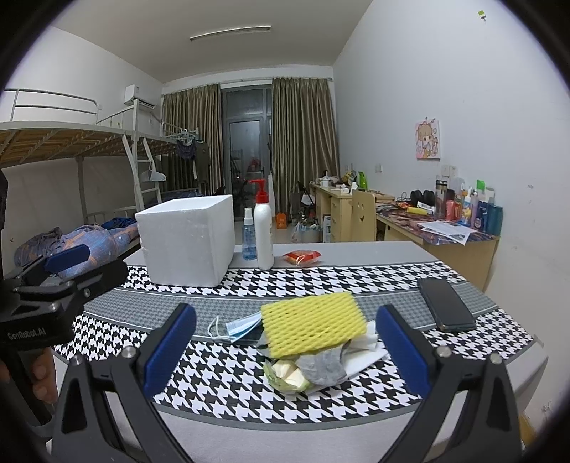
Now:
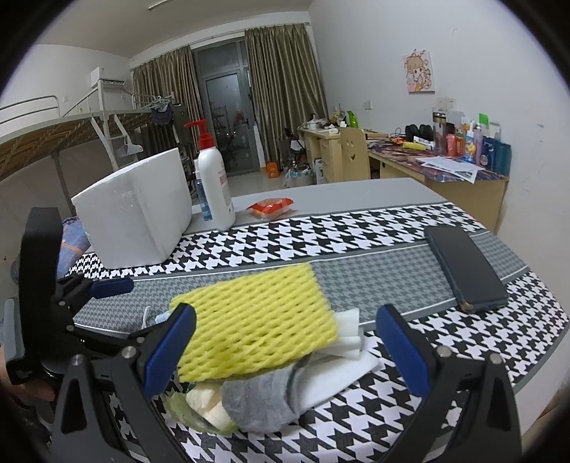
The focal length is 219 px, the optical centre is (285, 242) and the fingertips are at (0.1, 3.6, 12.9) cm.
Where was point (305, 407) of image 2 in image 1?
[346, 376]
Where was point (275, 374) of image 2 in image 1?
[332, 350]
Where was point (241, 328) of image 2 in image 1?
[313, 323]
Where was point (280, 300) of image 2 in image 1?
[335, 309]
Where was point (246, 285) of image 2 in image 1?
[314, 301]
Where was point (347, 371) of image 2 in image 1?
[368, 357]
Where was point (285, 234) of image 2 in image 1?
[316, 278]
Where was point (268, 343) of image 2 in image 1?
[329, 331]
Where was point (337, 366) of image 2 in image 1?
[361, 355]
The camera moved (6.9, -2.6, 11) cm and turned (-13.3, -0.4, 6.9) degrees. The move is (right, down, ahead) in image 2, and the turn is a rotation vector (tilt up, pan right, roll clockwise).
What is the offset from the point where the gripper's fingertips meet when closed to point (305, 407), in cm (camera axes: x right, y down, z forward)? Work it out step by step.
In image 1: (346, 376)
Lens distortion: noticeable, but triangulation still works here
Without the rotation = (346, 376) rotated by (13.3, 0.4, -6.9) degrees = (353, 307)
Disparity in y = 307 - 407 = -100 px
Pixels from centre = 307 - 242 = 65 px
Depth = (focal length · move down - pixels from centre · move ahead) / disparity = (219 · (-2.6) - 65 · 11) / (-100) = (-569.4 - 715) / (-100) = -1284.4 / (-100) = 12.8 cm
Right of the camera ≈ 1.5 cm
Down from the camera ≈ 12.3 cm
Offset = (right, down, depth) - fingertips = (1.5, 12.3, 12.8) - (0.1, 3.6, 12.9) = (1.4, 8.7, -0.1) cm
Between the fingers? no
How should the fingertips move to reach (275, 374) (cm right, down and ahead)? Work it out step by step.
In image 1: (332, 350)
Lens distortion: noticeable, but triangulation still works here
Without the rotation = (332, 350) rotated by (13.3, 0.4, -6.9) degrees = (339, 287)
Disparity in y = 287 - 374 = -87 px
Pixels from centre = 287 - 242 = 45 px
Depth = (focal length · move down - pixels from centre · move ahead) / disparity = (219 · (-2.6) - 45 · 11) / (-87) = (-569.4 - 495) / (-87) = -1064.4 / (-87) = 12.2 cm
Right of the camera ≈ -0.7 cm
Down from the camera ≈ 8.4 cm
Offset = (right, down, depth) - fingertips = (-0.7, 8.4, 12.2) - (0.1, 3.6, 12.9) = (-0.8, 4.8, -0.7) cm
Between the fingers? no
